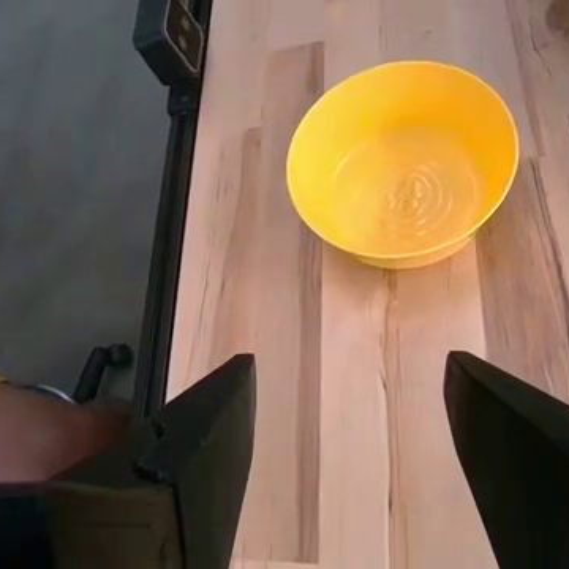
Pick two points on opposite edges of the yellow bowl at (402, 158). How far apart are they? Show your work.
Physical size ≈ 11.7 cm
Opposite edges: (328, 240), (478, 78)
Size in the image = √((478 − 328)² + (240 − 78)²) = 221 px
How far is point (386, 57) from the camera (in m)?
0.350
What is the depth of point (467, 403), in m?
0.093
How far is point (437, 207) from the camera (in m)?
0.297
